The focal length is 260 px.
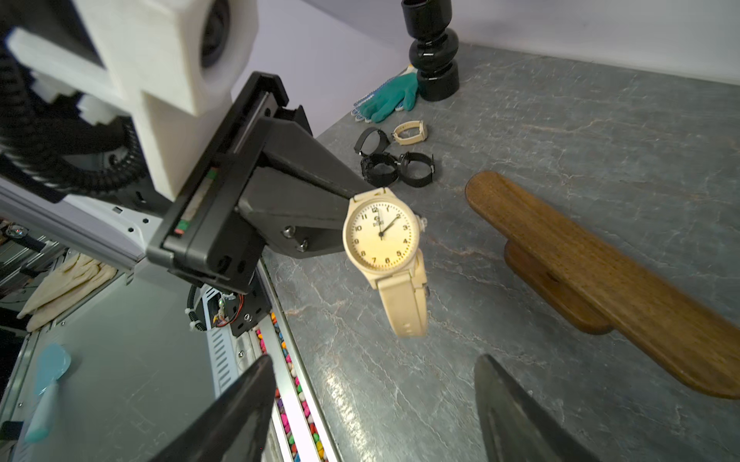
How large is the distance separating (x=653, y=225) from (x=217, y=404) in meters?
0.44

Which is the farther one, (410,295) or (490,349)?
(490,349)

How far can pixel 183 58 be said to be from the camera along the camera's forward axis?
52mm

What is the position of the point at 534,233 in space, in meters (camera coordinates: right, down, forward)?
(0.164, 0.008, 0.260)

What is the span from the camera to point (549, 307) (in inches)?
11.48

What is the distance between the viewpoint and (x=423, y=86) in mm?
577

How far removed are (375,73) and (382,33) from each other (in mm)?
89

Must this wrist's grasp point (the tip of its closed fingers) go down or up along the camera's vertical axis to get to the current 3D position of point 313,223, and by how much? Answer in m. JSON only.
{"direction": "up", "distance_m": 0.051}

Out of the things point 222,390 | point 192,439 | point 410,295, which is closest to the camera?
point 192,439

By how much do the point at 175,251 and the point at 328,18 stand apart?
0.69 metres

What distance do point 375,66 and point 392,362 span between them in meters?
0.70

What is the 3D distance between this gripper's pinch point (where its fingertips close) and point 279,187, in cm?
7.6

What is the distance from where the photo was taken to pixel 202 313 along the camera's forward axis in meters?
0.46

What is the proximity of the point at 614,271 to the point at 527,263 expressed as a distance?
3.55 inches

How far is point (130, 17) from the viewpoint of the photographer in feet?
0.15

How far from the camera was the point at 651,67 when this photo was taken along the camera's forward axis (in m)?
0.43

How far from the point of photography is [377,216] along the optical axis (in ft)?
0.34

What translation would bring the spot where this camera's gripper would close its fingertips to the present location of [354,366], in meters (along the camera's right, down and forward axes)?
(-0.023, 0.117, 0.234)

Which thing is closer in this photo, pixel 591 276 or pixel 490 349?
pixel 591 276

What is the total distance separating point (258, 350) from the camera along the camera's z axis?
15.32 inches

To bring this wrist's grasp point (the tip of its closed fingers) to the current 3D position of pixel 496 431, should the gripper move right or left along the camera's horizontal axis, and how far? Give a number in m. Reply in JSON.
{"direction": "right", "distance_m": 0.038}

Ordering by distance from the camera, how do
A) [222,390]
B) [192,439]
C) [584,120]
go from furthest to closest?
[584,120]
[222,390]
[192,439]

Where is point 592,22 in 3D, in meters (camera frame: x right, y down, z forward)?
(0.400, -0.341, 0.468)

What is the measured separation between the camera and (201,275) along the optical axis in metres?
0.10

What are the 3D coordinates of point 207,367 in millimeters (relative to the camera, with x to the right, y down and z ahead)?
(-255, 207, 402)

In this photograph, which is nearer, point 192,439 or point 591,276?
point 192,439

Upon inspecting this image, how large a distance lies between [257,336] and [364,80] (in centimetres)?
64.7
